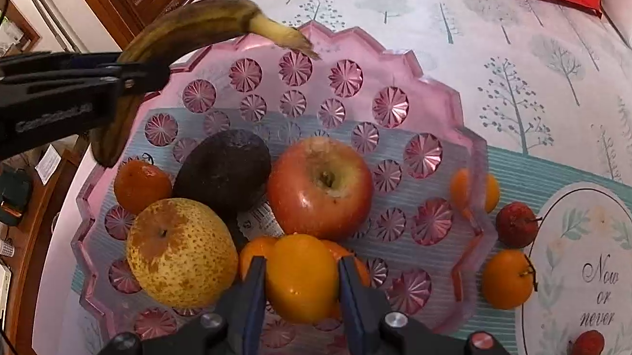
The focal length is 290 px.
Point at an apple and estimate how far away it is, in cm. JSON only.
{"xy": [320, 189], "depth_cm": 15.8}
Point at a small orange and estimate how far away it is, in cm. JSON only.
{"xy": [301, 285], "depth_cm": 10.4}
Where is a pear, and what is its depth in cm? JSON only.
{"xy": [182, 252], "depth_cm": 14.0}
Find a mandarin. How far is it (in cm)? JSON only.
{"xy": [141, 185], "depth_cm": 17.2}
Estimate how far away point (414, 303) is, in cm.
13.4
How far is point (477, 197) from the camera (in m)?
0.13
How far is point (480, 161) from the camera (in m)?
0.14
